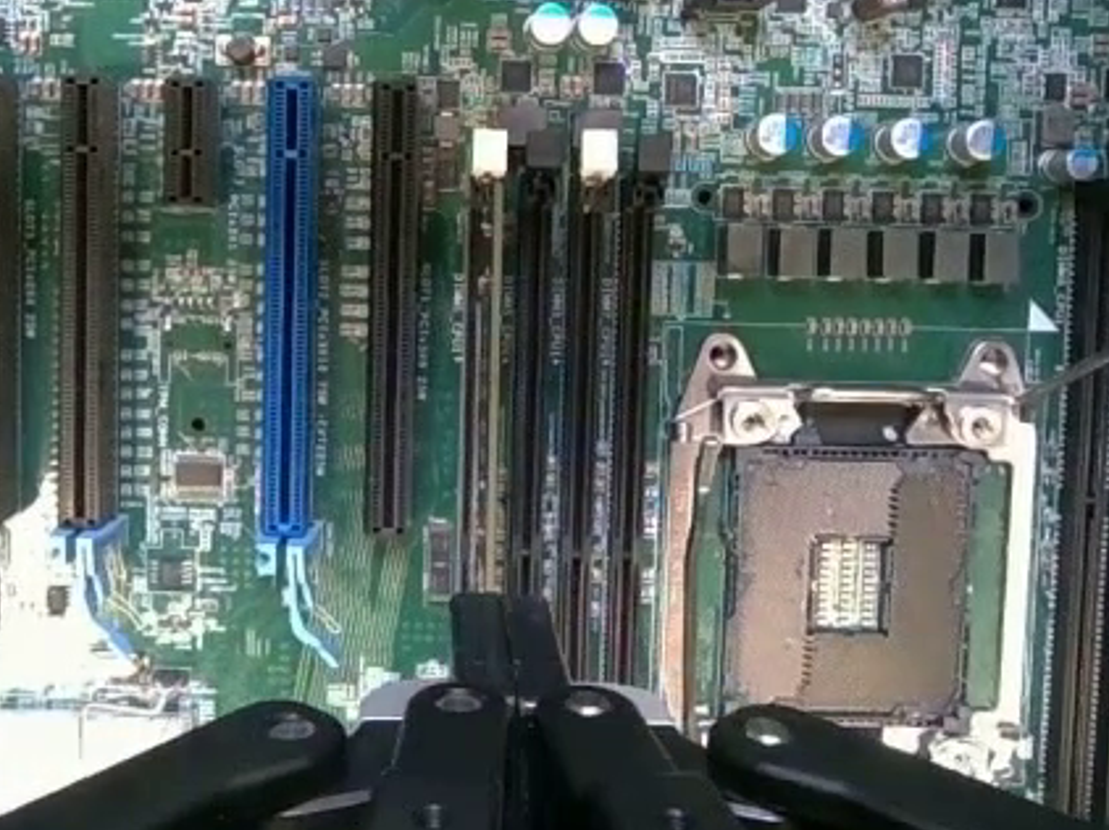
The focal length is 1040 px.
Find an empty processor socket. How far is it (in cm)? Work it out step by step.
Location: (858, 573)
Endpoints: (734, 576), (965, 590)
Apparent size = √((965 − 734)² + (590 − 576)²) = 231 px
Actual size ≈ 4.9 cm
Depth = focal length × actual size ÷ apparent size = 1040 × 4.9 ÷ 231 = 22.1 cm
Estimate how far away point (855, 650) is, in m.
0.21
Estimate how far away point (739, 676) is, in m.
0.21
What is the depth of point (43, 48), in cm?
21.1
